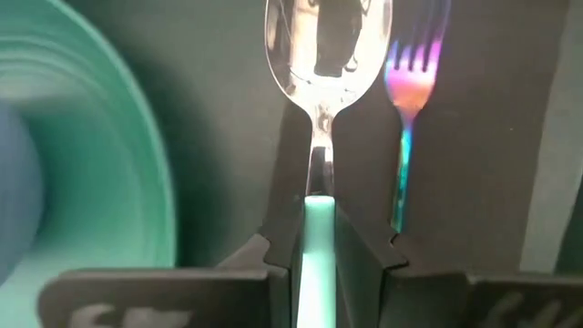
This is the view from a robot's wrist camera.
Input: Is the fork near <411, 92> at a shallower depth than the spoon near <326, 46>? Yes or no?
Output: No
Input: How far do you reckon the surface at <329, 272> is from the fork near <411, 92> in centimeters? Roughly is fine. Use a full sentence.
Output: The Euclidean distance from the surface at <329, 272> to the fork near <411, 92> measures 10cm.
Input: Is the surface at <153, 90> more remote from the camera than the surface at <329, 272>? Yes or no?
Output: Yes
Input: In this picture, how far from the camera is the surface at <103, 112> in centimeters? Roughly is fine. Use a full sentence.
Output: From the viewpoint of this photo, the surface at <103, 112> is 17cm away.
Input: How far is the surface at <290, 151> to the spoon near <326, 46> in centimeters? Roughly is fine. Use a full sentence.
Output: The straight-line distance between the surface at <290, 151> and the spoon near <326, 46> is 6cm.
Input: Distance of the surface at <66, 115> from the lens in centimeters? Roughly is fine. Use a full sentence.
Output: In camera coordinates, the surface at <66, 115> has a depth of 17cm.
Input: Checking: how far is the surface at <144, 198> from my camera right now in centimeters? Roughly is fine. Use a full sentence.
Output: From the lens, the surface at <144, 198> is about 16cm away.
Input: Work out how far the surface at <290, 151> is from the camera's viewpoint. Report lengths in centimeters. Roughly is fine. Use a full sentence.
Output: The surface at <290, 151> lies at roughly 15cm from the camera.
